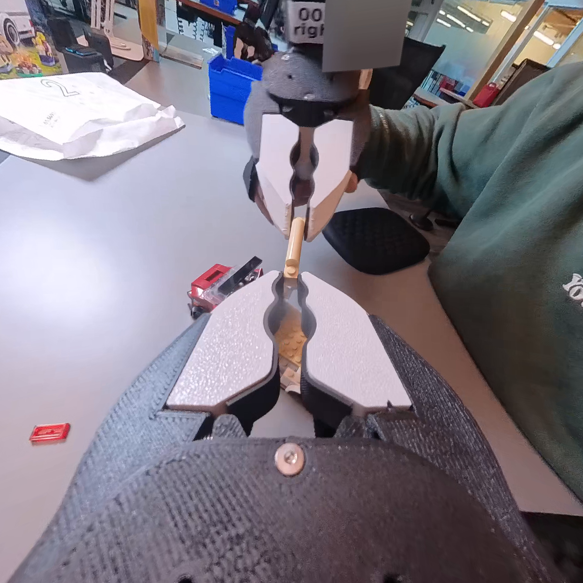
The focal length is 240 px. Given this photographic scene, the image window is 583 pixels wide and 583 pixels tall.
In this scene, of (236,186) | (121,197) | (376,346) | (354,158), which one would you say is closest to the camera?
(376,346)

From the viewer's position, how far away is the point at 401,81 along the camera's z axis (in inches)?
38.04

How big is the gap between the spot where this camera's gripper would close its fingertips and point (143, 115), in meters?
0.45

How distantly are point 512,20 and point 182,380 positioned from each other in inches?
287.12

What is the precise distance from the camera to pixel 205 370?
0.07 meters

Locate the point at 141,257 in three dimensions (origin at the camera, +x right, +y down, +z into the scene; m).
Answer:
(-0.153, -0.035, 0.250)

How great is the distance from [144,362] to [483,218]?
0.40 m

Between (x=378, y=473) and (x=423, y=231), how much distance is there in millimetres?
2537

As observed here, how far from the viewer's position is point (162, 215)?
0.976 feet

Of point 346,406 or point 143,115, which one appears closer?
point 346,406

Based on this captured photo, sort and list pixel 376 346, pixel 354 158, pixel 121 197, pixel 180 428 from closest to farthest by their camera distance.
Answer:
pixel 180 428 → pixel 376 346 → pixel 354 158 → pixel 121 197

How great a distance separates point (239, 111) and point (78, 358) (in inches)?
26.07

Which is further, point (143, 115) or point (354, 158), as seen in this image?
point (143, 115)

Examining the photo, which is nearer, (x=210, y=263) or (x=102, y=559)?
(x=102, y=559)

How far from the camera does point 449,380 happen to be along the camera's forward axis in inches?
10.23

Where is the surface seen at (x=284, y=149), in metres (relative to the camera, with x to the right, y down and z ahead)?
(-0.005, -0.098, 0.170)

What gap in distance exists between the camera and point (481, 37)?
4376mm

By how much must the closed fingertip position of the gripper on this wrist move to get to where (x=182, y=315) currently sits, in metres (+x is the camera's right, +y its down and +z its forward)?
(-0.098, 0.031, 0.077)

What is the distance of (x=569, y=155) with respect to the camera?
24.5cm

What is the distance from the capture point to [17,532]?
0.12 metres

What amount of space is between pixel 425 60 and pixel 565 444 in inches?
48.34

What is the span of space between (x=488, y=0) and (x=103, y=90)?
7.30 metres

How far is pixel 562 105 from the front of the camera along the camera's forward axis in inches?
9.85

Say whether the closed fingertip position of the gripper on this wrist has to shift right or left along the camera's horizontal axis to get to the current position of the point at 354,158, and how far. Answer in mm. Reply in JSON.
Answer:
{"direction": "right", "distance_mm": 44}

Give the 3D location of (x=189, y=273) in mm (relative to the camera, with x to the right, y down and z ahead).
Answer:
(-105, -19, 253)

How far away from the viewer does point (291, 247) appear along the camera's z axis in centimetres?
14.5

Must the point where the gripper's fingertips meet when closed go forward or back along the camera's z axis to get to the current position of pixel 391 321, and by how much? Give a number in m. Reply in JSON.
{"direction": "forward", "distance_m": 0.148}
